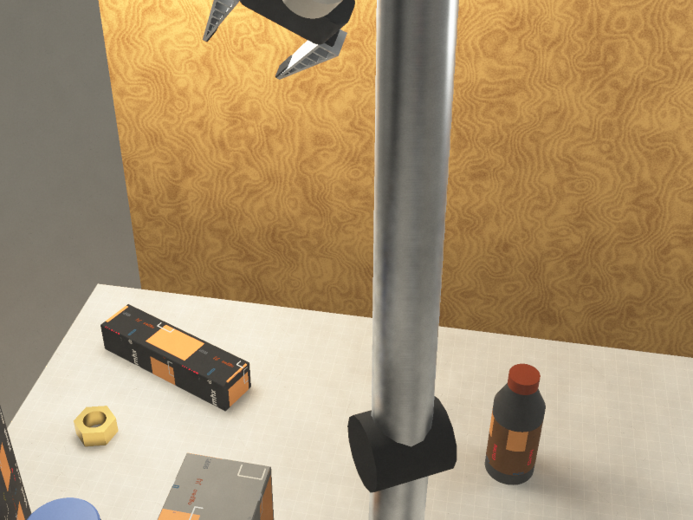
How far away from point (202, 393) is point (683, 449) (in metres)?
0.523

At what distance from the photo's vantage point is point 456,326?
1.367 metres

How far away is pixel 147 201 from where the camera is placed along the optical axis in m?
1.333

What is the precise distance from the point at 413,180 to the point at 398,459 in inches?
9.37

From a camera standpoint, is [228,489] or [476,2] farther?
[476,2]

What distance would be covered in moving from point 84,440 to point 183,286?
0.436m

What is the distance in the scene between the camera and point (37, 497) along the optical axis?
959mm

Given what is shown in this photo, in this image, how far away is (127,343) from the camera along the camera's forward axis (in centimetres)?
109.9

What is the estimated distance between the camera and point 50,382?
1089mm

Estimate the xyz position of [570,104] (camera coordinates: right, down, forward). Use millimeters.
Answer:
(265, -184, 1135)

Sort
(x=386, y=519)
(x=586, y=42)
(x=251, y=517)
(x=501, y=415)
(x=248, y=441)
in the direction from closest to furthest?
1. (x=251, y=517)
2. (x=386, y=519)
3. (x=501, y=415)
4. (x=248, y=441)
5. (x=586, y=42)

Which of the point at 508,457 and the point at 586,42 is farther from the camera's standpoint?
the point at 586,42

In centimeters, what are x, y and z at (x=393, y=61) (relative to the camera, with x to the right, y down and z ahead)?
(2.8, -11.6, 55.9)

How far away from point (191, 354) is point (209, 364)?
27 mm

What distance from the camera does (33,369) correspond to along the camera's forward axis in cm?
240.8

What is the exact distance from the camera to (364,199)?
1267mm

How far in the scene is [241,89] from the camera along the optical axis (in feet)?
3.944
